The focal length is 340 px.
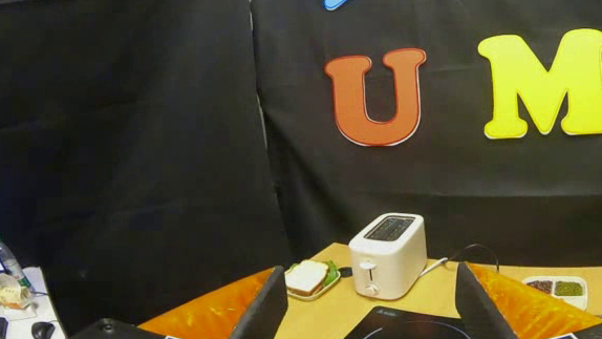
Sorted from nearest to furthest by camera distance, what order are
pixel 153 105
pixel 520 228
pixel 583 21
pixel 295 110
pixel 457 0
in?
pixel 583 21 < pixel 457 0 < pixel 520 228 < pixel 153 105 < pixel 295 110

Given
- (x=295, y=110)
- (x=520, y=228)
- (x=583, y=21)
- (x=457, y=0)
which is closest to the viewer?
(x=583, y=21)

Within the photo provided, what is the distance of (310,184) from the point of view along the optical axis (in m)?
1.117

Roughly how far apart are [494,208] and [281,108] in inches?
29.50

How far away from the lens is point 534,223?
0.711 metres

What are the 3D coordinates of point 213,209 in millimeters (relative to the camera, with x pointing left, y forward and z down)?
(279, 1033, 146)

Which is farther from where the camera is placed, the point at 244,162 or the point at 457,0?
the point at 244,162

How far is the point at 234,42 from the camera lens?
103.8cm

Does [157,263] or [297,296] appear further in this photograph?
[157,263]

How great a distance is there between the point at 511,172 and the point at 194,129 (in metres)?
0.899

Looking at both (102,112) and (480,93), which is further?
(102,112)

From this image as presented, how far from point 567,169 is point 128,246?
1.188m

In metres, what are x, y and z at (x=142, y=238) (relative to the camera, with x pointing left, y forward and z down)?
(0.470, 0.886, 0.236)

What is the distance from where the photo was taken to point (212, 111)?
1.015m

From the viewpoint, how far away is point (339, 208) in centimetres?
107.4

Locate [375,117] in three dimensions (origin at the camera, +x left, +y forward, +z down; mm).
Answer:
(-208, 911, -166)

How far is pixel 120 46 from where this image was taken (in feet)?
2.617

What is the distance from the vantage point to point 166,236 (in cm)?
93.7

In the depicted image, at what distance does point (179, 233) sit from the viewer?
3.162 ft

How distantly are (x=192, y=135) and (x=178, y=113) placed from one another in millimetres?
85

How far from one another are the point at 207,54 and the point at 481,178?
2.985 feet

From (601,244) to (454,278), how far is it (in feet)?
1.399

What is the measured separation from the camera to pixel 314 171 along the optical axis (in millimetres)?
1095
